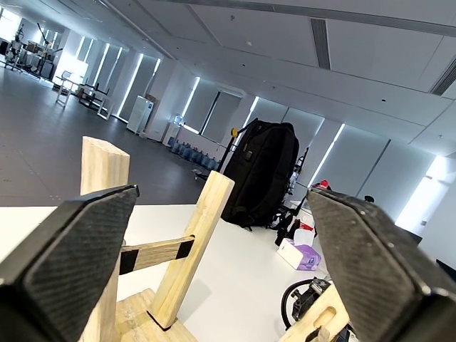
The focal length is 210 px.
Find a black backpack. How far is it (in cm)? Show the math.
Pixel: (260, 165)
Opposite edges: (240, 226), (273, 123)
Apparent size = √((273 − 240)² + (226 − 123)²) = 108 px
Real size ≈ 43.1 cm
Depth = focal length × real size ÷ apparent size = 210 × 43.1 ÷ 108 = 83.8 cm
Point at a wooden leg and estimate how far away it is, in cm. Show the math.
Pixel: (172, 291)
Opposite edges: (158, 322), (225, 177)
Apparent size = √((225 − 158)² + (322 − 177)²) = 160 px
Real size ≈ 20.6 cm
Depth = focal length × real size ÷ apparent size = 210 × 20.6 ÷ 160 = 27.0 cm
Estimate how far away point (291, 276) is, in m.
0.693
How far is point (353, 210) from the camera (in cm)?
6.5
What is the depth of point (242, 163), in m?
0.855
